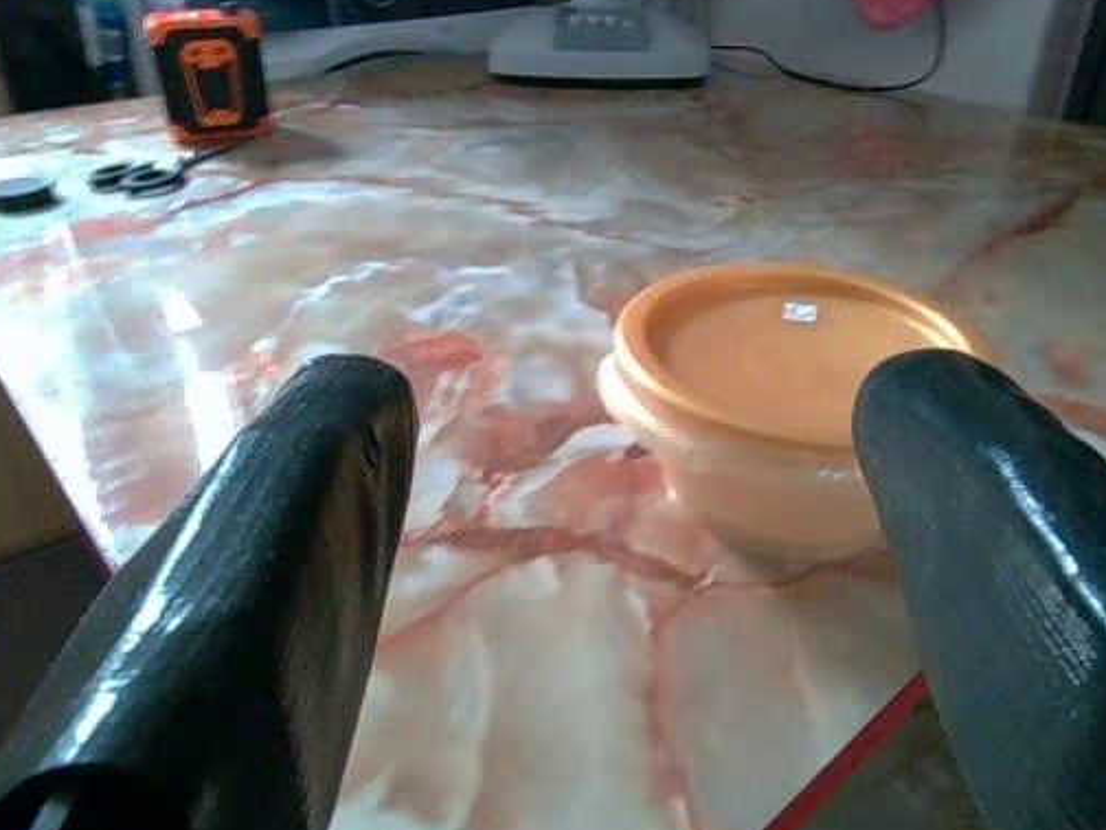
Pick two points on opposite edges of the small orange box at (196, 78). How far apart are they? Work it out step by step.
Actual span ≈ 7.4 cm
Edge pixels: (161, 83), (261, 70)
Span in the image = √((261 - 161)² + (83 - 70)²) = 101 px
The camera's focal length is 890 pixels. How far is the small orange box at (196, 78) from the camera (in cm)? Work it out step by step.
Distance = focal length × actual span / span in the image = 890 × 7.4 / 101 = 65.2 cm
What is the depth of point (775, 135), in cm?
73.7
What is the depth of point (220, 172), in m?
0.626
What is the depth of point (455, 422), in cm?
35.2
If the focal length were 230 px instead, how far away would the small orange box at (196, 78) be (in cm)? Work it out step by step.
Distance = focal length × actual span / span in the image = 230 × 7.4 / 101 = 16.9 cm
